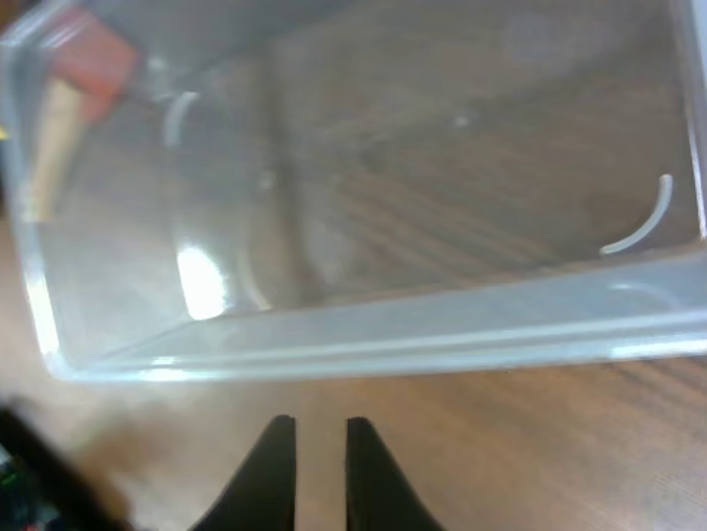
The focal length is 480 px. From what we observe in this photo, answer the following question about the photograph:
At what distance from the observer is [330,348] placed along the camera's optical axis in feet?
0.93

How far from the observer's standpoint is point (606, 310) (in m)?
0.22

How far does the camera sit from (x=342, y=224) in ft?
0.89

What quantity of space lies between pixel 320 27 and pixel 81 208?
24.7 cm

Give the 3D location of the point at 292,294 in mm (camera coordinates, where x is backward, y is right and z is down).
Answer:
(-291, -38, 18)

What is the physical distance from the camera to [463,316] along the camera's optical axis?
0.25 m

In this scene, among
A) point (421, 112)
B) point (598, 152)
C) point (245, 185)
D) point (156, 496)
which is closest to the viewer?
point (598, 152)

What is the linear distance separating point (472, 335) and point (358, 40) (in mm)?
166

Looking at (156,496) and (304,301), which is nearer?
(304,301)

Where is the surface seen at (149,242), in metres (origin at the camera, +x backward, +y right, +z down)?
(-0.343, -0.151, -0.017)

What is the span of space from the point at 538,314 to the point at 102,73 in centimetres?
34.5

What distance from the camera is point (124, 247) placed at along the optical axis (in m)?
0.36

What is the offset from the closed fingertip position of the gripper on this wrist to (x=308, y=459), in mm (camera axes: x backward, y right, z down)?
(-205, -22, 87)

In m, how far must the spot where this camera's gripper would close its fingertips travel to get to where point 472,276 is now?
0.16

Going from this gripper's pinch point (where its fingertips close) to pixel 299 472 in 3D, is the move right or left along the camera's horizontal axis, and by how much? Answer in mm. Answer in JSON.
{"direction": "left", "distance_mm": 28}

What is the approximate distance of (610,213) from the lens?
21.3cm

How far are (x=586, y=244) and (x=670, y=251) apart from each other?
0.101 ft

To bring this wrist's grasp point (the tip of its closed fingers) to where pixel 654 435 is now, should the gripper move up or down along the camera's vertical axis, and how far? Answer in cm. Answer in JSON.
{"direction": "down", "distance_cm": 3.9}

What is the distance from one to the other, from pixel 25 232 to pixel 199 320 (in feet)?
0.40

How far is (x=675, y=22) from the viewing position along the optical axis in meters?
0.20

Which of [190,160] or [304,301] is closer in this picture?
[304,301]

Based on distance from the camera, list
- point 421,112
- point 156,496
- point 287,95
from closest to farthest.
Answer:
point 421,112 < point 287,95 < point 156,496

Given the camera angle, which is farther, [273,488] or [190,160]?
[190,160]

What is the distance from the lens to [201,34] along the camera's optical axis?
0.30 meters

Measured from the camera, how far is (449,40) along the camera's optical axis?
0.23 meters

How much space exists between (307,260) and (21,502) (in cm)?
36.8

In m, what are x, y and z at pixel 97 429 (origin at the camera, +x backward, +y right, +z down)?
(-0.397, -0.221, 0.142)
